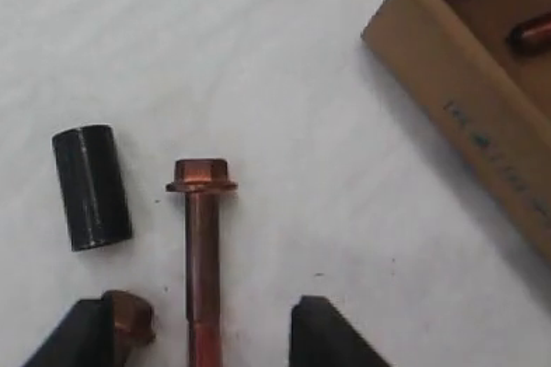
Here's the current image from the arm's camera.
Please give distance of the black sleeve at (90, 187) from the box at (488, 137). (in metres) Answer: 0.105 meters
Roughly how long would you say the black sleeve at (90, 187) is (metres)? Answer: 0.034 meters
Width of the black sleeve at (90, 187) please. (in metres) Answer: 0.017 meters
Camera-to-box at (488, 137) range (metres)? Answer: 0.171 meters
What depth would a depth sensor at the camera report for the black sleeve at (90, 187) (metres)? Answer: 0.191 meters
